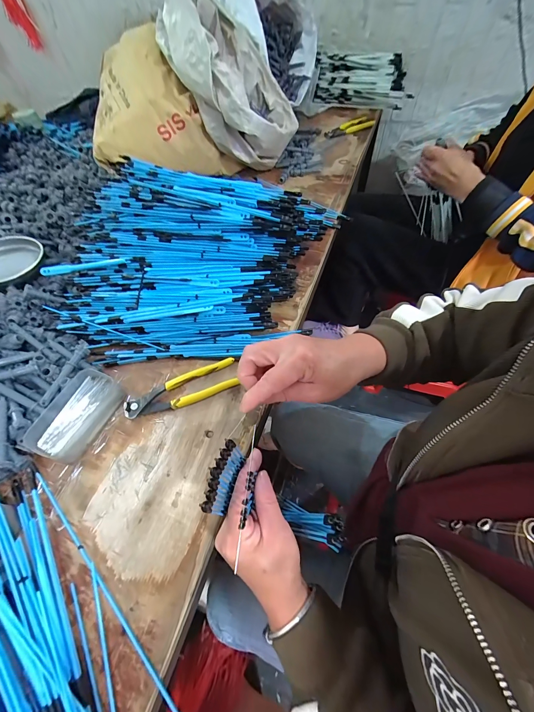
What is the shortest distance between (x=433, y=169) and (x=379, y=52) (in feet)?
2.369

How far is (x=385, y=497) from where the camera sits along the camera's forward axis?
34.1 cm

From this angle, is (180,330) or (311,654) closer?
(311,654)

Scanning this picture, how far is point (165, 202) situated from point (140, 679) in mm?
587

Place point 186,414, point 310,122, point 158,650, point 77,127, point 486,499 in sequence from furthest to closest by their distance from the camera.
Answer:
point 77,127 > point 310,122 > point 186,414 > point 158,650 > point 486,499

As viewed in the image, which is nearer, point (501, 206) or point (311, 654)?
point (311, 654)

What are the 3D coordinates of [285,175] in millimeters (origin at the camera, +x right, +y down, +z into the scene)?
(47, -465, 715)

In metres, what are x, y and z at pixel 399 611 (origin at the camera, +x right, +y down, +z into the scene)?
(0.100, 0.192, 0.208)

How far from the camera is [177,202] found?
1.480 ft

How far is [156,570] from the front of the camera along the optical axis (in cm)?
29.5

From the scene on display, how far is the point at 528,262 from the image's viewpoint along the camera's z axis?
1.566 ft

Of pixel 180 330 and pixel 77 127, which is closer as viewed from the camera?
pixel 180 330

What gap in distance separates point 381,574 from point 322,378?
23.7cm

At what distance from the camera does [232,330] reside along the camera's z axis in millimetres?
443

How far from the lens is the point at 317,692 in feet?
0.694

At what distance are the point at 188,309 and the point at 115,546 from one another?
1.040 ft

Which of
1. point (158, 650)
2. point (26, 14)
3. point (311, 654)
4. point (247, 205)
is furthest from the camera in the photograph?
point (26, 14)

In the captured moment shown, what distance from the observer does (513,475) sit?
0.175 m

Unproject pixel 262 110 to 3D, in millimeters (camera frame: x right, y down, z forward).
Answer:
(-13, -706, 795)

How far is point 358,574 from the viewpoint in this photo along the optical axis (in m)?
0.316

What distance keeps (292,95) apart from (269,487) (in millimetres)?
1196

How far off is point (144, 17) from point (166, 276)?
183.7 cm

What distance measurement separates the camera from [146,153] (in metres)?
0.654
